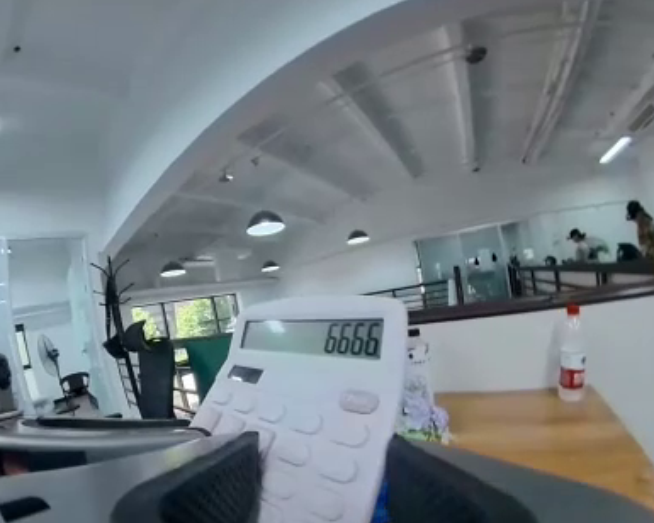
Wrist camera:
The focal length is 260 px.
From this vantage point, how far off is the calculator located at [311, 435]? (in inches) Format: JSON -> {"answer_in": 3.4}
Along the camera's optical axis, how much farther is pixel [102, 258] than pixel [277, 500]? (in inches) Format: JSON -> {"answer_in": 89.3}
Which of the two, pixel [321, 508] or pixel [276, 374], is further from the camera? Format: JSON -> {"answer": "pixel [276, 374]"}
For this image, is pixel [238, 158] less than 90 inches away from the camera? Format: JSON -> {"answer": false}
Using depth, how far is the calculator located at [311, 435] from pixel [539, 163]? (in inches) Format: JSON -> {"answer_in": 255.0}
